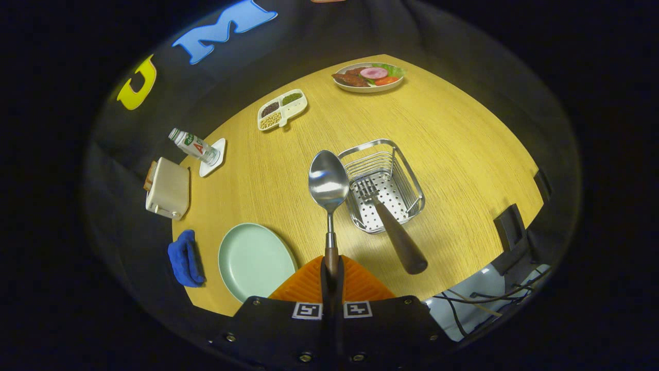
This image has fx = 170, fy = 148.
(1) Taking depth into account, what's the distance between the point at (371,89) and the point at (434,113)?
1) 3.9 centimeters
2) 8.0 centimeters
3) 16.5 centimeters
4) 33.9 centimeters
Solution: 3)
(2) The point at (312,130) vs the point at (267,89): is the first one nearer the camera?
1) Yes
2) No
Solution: 1)
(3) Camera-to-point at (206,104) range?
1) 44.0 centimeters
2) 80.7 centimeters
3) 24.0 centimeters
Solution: 1)
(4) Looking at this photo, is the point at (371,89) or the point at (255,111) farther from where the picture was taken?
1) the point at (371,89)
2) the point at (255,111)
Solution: 2)
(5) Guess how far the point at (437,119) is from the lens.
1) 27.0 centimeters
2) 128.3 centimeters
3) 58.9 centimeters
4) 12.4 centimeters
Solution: 1)
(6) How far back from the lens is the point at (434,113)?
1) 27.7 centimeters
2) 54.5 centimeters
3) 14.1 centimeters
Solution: 1)
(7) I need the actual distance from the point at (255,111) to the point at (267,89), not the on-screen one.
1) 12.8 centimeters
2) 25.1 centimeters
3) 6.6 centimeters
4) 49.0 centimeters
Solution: 1)
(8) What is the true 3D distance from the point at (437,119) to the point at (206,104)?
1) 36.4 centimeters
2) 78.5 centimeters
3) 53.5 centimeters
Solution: 2)
